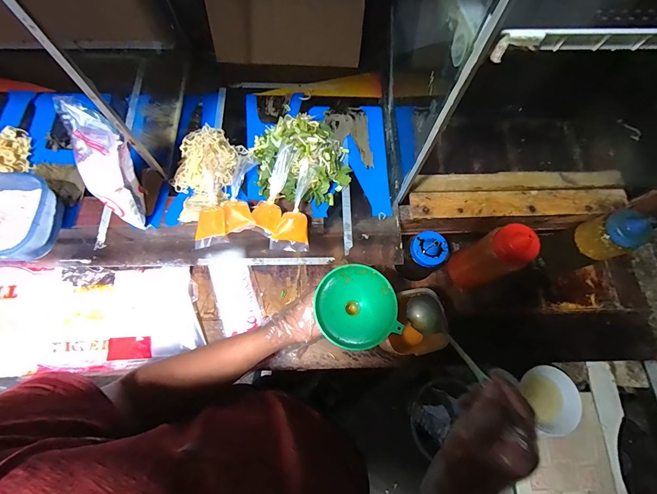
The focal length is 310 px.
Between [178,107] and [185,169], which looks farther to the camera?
[178,107]

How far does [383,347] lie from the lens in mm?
551

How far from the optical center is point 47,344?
1.747 feet

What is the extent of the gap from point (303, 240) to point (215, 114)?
0.289 meters

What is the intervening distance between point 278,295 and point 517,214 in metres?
0.436

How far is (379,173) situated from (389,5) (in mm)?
288

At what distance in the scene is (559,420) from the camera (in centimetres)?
76.6

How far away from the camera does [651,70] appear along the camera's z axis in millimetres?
658

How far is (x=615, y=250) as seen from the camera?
47.7 centimetres

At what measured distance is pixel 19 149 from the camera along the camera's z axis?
490 mm

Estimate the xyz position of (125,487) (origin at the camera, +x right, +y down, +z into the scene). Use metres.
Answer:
(-0.129, 0.153, 0.197)

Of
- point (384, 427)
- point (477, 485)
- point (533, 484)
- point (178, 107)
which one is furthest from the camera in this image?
point (384, 427)

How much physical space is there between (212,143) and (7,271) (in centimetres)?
45.6

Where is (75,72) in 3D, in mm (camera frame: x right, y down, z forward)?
(-253, -175, 311)

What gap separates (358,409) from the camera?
133.6 cm

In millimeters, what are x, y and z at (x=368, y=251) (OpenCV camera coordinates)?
(78, 9, 607)

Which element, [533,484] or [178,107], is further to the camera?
[533,484]

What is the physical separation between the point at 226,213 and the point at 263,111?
0.214m

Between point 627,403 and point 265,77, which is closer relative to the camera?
point 265,77

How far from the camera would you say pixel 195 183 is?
18.97 inches

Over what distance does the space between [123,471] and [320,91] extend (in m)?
0.591

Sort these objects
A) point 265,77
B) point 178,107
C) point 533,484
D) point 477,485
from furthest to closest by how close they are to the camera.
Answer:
point 533,484, point 265,77, point 178,107, point 477,485

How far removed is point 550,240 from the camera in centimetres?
59.4
